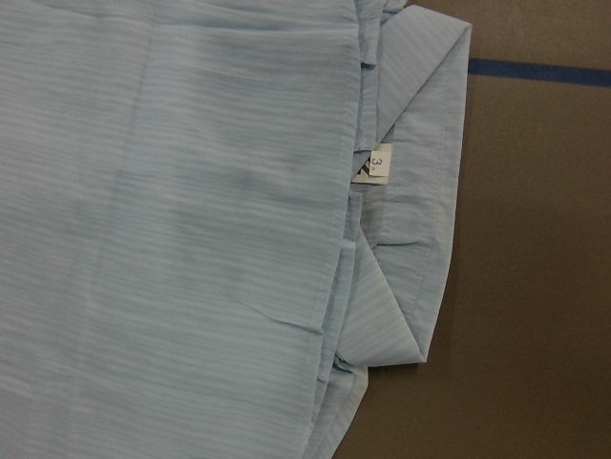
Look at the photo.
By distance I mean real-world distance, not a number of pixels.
If I drew a straight line from the point at (535, 207) to the point at (174, 185), how long would it be?
Somewhere around 0.221 m.
How far off is the point at (68, 207) from whoever took this picture?
That's 0.296 m.
Give the depth of the point at (234, 341) relative to the camera.
I'd estimate 0.272 m.
